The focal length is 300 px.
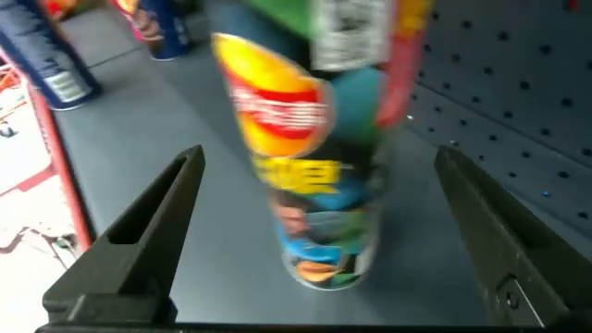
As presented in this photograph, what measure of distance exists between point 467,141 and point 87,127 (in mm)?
406

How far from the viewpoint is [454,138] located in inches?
10.45

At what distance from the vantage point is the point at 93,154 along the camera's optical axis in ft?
1.064

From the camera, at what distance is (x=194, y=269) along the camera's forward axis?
22.8 centimetres

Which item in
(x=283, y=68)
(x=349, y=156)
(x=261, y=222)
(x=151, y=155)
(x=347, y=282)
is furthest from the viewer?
(x=151, y=155)

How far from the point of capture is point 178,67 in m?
0.433

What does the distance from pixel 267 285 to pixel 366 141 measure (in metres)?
0.147

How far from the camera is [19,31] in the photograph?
31.4 cm

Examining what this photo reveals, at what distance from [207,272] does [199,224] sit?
4.5cm

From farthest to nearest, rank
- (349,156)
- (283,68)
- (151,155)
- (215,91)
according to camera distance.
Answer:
(215,91)
(151,155)
(349,156)
(283,68)

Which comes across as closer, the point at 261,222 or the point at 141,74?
the point at 261,222

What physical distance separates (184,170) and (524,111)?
227 mm

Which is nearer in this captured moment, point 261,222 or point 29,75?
point 261,222

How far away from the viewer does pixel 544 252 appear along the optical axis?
0.245ft

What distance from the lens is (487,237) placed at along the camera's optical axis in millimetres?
90

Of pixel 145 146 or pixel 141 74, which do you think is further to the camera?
pixel 141 74

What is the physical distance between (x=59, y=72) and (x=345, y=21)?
0.408 m

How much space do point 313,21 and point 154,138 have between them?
11.84 inches

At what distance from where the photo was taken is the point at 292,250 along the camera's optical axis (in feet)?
0.584

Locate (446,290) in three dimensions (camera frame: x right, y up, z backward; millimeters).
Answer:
(102, -84, -205)

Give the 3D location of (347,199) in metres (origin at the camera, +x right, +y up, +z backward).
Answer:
(0.023, -0.014, -0.134)

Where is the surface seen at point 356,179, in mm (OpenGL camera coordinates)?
(25, -5, -126)

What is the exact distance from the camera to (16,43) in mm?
316
